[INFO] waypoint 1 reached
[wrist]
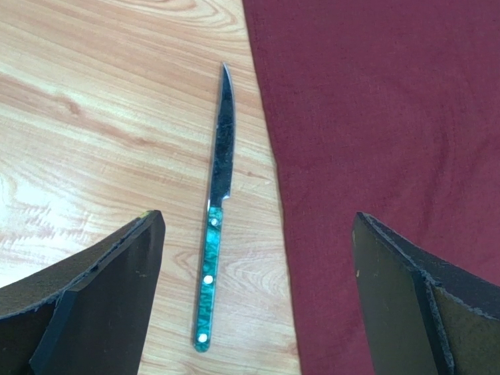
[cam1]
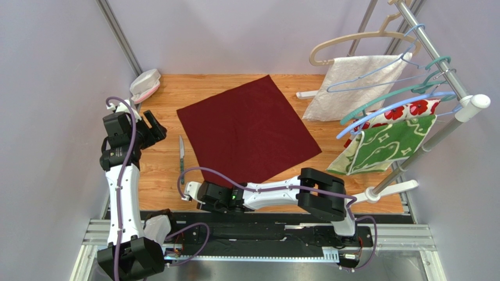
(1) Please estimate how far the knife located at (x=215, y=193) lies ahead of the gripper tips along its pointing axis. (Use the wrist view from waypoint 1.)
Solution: approx. 13.1 cm
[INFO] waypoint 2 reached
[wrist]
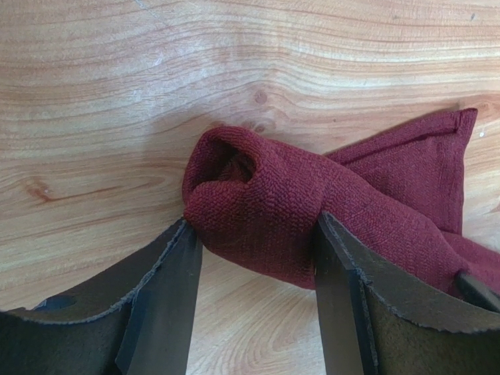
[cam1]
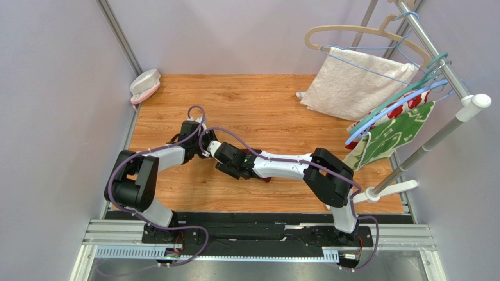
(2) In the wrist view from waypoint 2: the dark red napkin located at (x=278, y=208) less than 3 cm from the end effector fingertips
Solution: yes
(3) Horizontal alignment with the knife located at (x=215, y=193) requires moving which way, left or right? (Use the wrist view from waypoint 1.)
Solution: left
